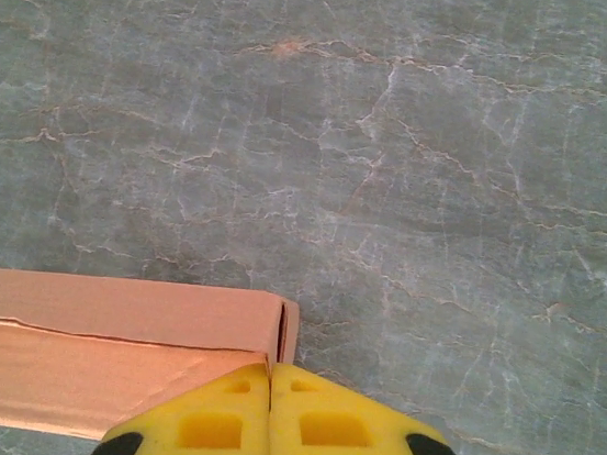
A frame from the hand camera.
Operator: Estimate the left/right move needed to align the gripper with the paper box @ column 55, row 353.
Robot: 2.3 inches to the left.
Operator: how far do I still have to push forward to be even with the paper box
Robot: Approximately 0.6 inches.
